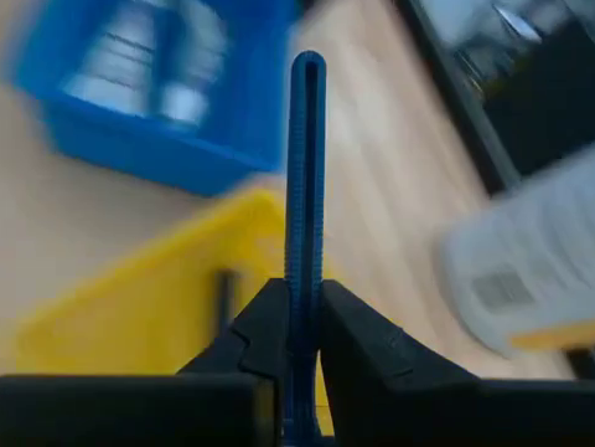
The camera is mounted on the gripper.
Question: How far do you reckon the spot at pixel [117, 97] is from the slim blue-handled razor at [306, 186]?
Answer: 14.8cm

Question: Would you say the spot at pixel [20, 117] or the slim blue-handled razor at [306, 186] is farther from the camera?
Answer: the spot at pixel [20, 117]

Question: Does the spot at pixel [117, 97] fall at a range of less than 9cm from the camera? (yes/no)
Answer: no

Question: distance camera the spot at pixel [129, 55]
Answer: 21.2cm

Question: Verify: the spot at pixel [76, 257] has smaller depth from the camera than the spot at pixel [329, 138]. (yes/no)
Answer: yes

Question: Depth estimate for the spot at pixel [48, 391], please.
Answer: 3.3cm

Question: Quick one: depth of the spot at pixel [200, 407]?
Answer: 3.4cm

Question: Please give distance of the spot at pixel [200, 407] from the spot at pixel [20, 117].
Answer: 20.8cm

